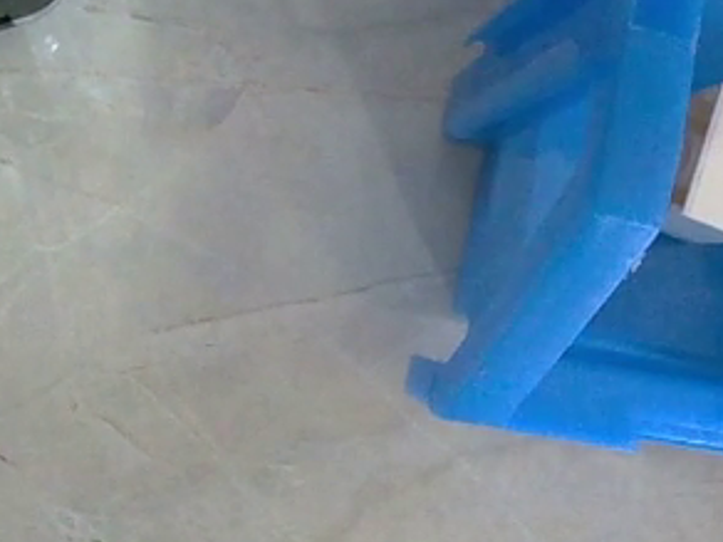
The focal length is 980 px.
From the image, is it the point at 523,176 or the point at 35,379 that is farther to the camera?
the point at 35,379

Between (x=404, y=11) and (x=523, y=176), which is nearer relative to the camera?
(x=523, y=176)

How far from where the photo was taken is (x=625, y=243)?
122 mm

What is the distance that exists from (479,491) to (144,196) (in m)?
0.103

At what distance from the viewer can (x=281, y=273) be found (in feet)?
0.743

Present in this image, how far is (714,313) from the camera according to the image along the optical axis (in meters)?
0.239

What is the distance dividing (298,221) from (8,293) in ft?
0.206

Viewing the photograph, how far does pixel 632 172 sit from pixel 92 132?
0.138 m

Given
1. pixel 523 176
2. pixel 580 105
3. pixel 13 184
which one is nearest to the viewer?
pixel 580 105

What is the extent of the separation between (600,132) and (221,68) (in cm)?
12.4

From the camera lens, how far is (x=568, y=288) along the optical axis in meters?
0.133

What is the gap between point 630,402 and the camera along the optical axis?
17.9 centimetres

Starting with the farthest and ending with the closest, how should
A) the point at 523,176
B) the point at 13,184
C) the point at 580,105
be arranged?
1. the point at 13,184
2. the point at 523,176
3. the point at 580,105

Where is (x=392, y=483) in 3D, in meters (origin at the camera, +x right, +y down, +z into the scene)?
(0.008, 0.050, 0.231)

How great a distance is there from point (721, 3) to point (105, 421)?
0.588ft

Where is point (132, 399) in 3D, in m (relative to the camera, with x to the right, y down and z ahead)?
(-0.049, 0.028, 0.222)

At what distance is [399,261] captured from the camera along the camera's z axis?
0.757 ft

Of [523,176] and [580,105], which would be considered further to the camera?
[523,176]

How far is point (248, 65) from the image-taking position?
8.86 inches

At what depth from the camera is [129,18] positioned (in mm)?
221

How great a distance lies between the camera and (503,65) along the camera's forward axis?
7.40 inches

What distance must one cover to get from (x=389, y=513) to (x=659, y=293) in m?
0.085

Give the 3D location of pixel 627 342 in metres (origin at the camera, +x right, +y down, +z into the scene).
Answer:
(0.066, 0.018, 0.235)
